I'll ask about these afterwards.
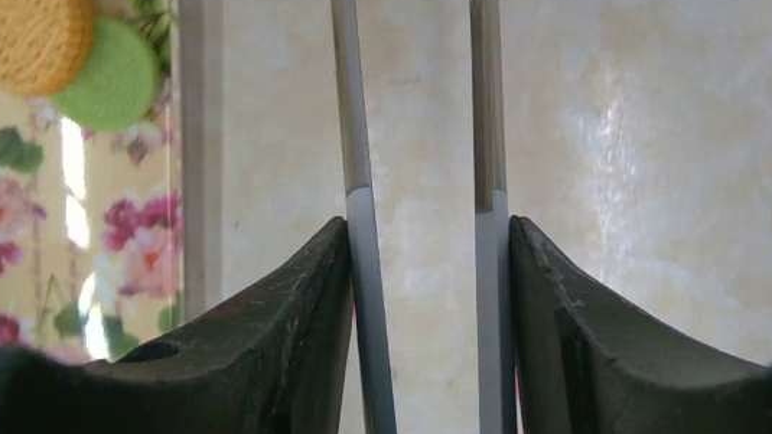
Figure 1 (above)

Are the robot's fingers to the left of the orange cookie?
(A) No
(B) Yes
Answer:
A
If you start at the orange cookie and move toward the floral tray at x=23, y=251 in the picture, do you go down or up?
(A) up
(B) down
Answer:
B
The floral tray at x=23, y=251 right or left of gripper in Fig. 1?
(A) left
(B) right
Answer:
A
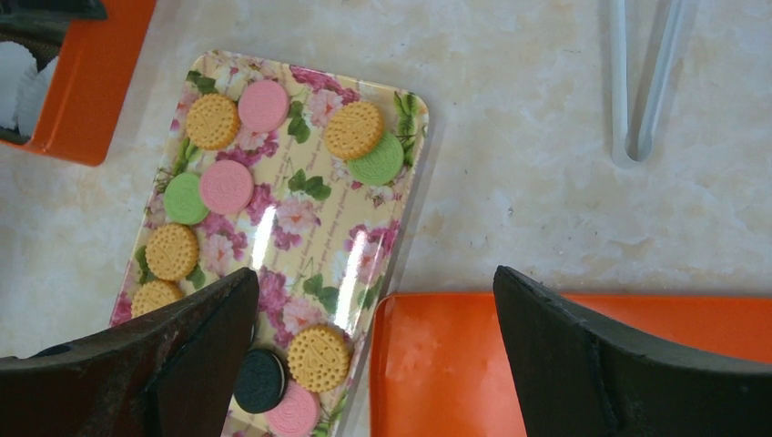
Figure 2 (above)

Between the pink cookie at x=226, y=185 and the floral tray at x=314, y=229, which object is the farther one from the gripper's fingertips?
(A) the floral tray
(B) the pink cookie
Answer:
B
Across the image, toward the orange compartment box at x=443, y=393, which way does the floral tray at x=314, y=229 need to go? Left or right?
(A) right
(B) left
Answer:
A
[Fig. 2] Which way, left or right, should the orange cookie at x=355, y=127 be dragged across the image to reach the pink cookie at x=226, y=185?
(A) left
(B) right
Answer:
A
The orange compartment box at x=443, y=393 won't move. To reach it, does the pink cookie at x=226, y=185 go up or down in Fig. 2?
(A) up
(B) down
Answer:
B
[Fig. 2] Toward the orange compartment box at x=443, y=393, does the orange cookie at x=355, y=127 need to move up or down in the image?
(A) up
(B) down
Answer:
B
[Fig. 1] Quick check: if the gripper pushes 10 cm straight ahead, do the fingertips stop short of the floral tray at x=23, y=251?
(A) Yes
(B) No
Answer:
B
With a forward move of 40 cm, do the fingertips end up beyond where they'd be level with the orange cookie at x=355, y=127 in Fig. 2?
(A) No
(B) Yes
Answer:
B
